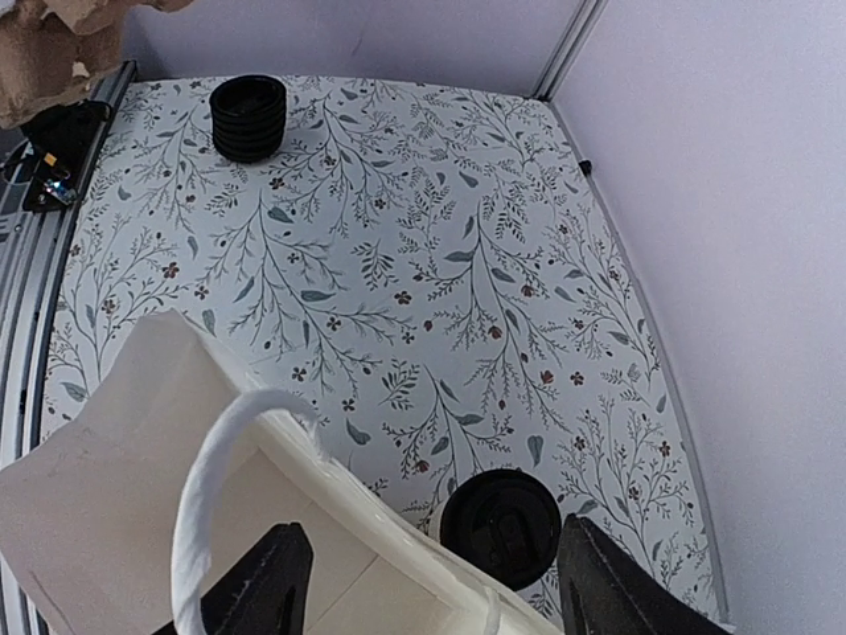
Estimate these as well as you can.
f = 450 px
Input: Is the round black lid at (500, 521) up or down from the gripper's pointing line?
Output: down
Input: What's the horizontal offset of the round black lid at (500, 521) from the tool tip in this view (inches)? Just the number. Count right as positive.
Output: +1.9
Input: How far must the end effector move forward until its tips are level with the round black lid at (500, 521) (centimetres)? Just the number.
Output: 12.8
